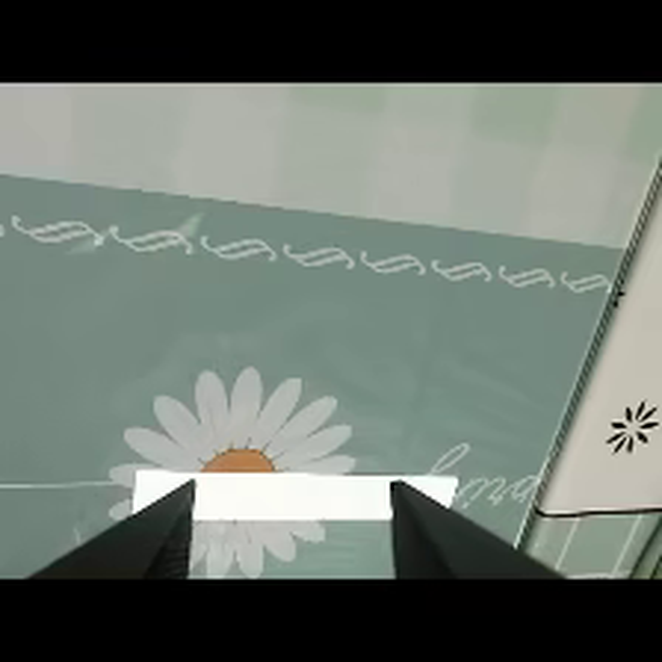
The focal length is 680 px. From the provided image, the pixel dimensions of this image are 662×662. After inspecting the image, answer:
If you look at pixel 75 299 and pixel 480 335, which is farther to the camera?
pixel 480 335

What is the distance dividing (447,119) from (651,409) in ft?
0.691

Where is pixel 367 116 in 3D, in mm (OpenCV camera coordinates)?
(33, -102, 275)

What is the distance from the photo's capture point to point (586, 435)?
37.9cm

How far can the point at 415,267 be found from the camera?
0.311 meters

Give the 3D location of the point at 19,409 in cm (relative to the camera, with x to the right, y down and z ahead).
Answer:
(-11.3, 1.7, 28.7)

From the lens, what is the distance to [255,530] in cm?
35.2

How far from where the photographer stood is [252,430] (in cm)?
32.5

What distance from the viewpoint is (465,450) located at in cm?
36.8

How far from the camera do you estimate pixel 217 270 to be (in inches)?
11.23

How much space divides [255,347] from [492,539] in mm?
173

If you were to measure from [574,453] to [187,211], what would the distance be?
0.257m

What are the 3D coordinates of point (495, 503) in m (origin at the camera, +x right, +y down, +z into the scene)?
(0.120, 0.078, 0.391)

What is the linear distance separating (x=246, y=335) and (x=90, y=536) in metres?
0.125

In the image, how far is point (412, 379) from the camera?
13.31 inches

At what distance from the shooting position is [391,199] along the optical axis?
293 millimetres

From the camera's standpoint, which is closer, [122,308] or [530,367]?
[122,308]

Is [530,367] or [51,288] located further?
[530,367]

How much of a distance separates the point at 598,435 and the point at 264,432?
193 millimetres

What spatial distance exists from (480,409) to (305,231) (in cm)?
14.2

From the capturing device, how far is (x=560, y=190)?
1.031ft
